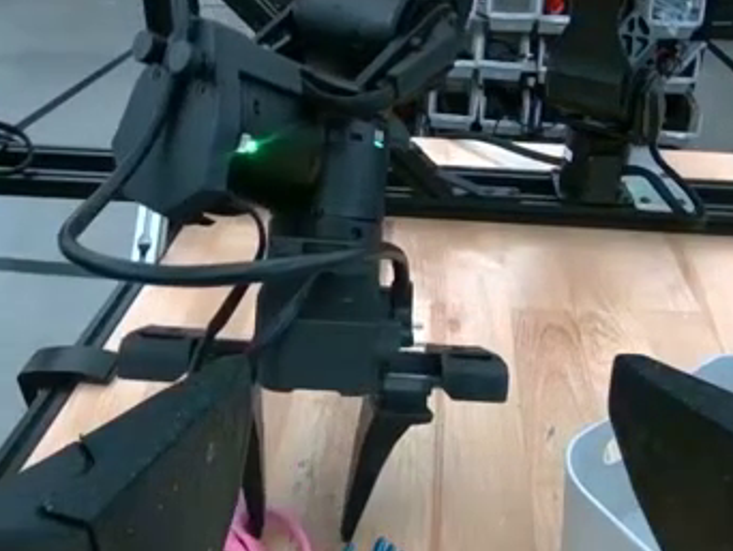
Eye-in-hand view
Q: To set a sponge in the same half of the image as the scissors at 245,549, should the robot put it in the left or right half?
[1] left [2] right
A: 1
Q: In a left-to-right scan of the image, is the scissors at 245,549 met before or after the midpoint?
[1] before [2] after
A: 1
